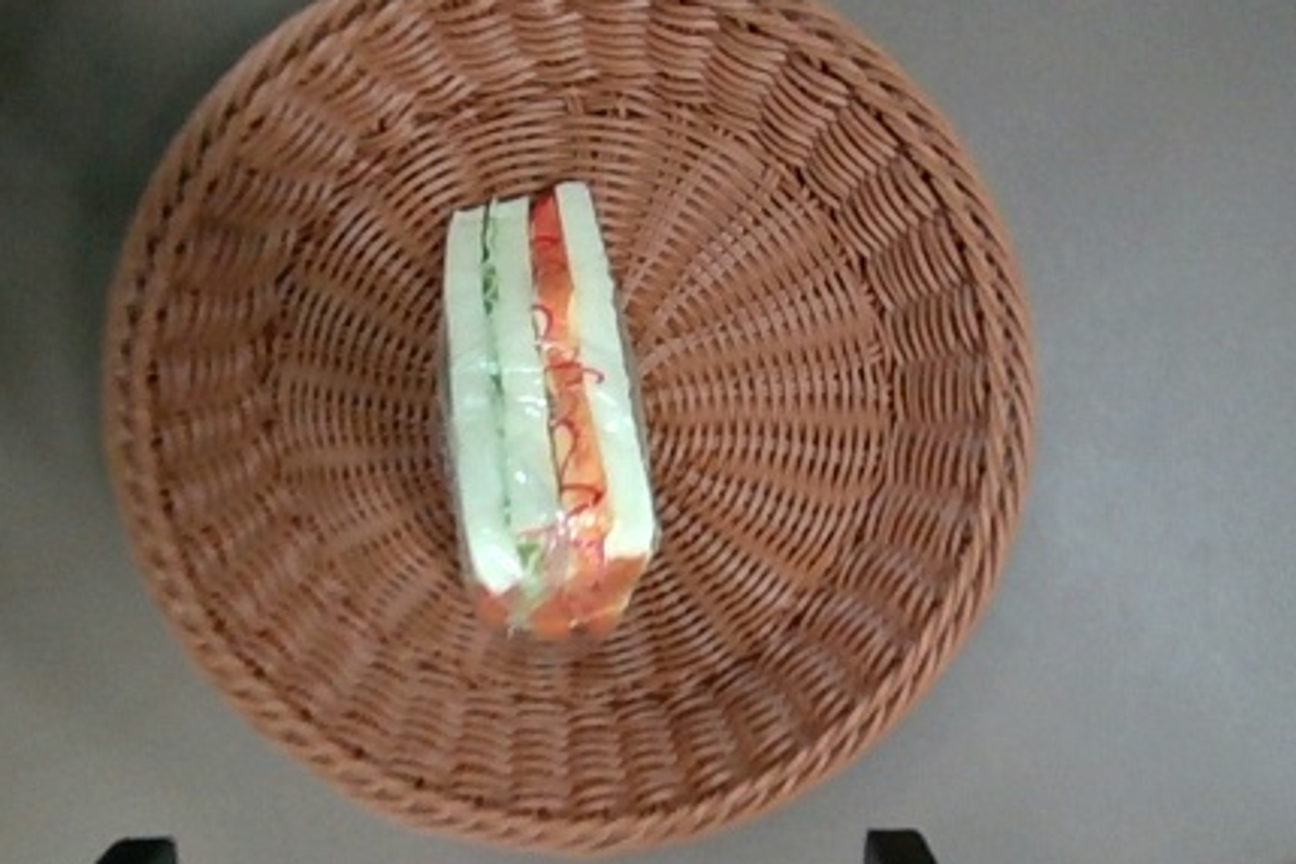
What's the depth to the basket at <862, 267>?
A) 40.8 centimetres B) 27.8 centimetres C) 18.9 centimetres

A

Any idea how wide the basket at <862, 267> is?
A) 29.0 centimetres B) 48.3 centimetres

A

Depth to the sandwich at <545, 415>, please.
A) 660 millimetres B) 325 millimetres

B

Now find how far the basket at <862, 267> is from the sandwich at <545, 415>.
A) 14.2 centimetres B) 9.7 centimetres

A

